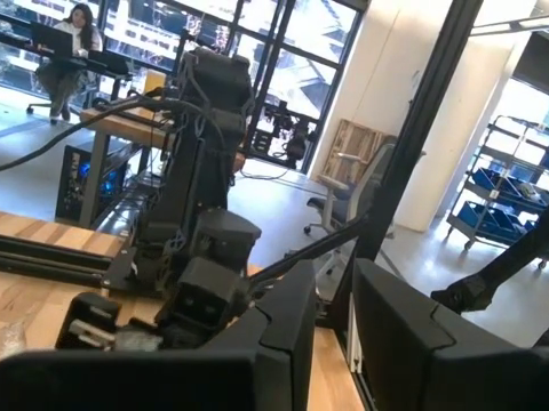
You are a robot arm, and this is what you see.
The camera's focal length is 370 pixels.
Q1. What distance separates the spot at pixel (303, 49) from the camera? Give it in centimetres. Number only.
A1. 418.3

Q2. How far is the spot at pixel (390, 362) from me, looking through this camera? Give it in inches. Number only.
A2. 2.9

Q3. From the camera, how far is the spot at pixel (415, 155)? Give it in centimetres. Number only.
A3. 59.6

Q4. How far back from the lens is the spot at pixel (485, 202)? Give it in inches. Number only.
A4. 152.9

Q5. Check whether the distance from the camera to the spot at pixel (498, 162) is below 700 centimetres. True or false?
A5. True.

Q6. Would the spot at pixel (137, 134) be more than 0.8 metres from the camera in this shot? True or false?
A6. True.

